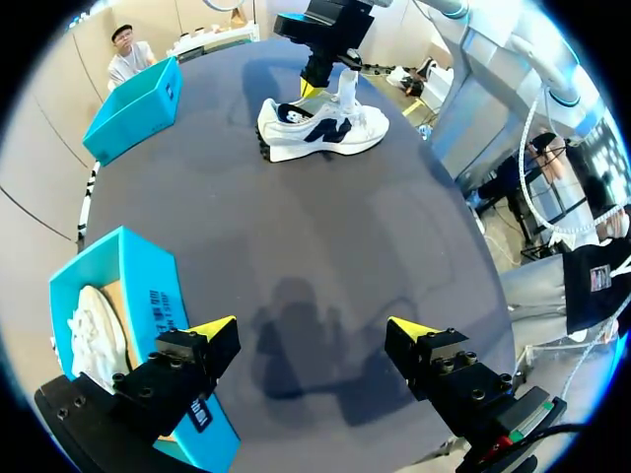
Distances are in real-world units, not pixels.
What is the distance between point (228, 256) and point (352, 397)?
0.315 metres

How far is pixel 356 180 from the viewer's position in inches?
15.57

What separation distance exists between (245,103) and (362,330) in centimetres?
60.5

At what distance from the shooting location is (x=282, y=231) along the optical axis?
35.0 centimetres

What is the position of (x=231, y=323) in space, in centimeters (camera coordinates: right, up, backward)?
(-4.1, -4.1, -9.2)

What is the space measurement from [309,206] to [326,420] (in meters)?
0.378

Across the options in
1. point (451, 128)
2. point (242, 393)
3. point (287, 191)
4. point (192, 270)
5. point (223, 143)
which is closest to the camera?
point (242, 393)

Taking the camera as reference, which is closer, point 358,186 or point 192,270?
point 192,270

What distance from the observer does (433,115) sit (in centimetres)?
175.6

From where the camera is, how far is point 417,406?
259mm

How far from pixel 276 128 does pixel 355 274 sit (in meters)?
0.286

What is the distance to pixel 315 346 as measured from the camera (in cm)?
29.3

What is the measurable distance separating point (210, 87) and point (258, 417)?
0.891 m

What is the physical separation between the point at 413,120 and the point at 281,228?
2.065 meters

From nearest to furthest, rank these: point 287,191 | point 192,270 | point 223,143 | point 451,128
1. point 192,270
2. point 287,191
3. point 223,143
4. point 451,128

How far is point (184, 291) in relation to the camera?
0.990 feet

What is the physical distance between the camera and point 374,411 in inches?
10.13

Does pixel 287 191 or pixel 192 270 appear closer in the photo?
pixel 192 270

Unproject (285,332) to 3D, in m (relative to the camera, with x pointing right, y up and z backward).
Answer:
(-0.043, -0.140, -0.297)

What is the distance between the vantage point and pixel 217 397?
0.810ft

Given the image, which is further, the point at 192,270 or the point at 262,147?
the point at 262,147

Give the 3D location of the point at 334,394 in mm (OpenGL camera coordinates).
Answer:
(34, -246, -268)

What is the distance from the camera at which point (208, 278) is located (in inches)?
12.34
